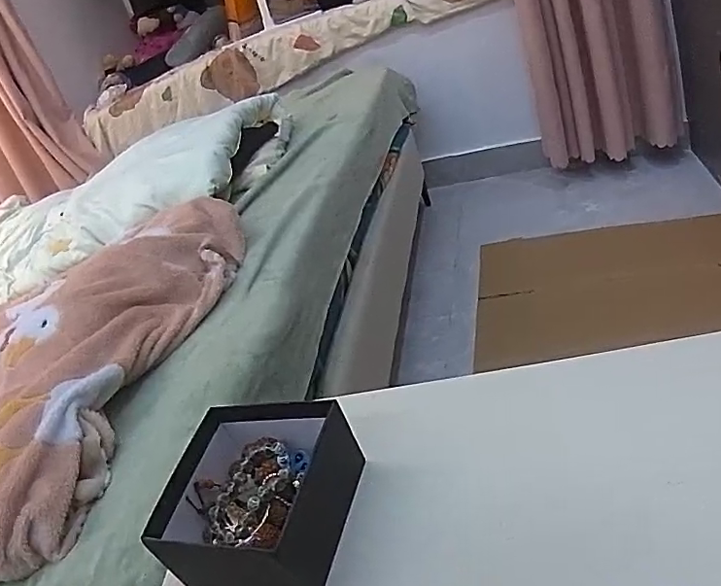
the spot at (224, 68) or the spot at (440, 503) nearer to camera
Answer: The spot at (440, 503)
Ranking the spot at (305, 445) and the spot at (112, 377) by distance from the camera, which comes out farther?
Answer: The spot at (112, 377)
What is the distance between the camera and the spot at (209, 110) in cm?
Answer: About 192.1 centimetres
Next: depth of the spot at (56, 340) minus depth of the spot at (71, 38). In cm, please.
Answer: About -148.3 centimetres
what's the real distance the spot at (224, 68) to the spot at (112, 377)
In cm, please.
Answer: About 152.7 centimetres
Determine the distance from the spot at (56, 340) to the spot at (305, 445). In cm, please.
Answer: About 38.5 centimetres
